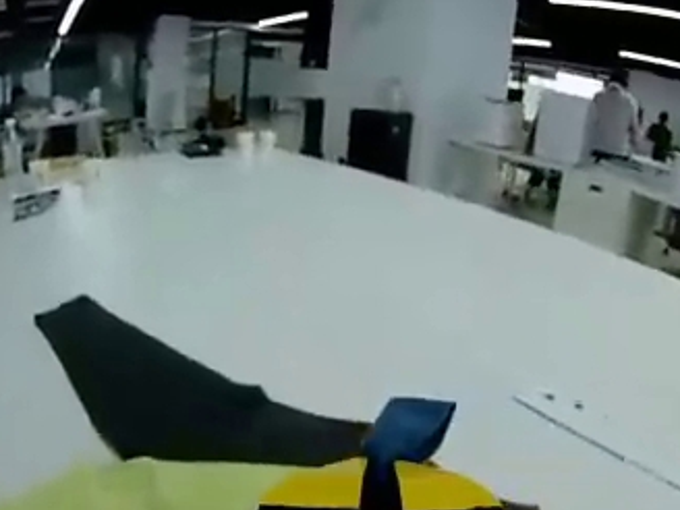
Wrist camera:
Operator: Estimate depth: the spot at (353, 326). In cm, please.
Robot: 51.4
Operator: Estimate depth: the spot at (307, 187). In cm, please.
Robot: 114.9
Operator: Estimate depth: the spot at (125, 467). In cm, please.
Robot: 28.2
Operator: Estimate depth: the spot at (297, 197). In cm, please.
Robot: 104.2
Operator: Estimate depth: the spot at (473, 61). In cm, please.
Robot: 284.3
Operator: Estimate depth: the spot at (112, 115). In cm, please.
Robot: 555.8
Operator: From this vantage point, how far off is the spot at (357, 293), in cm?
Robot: 59.6
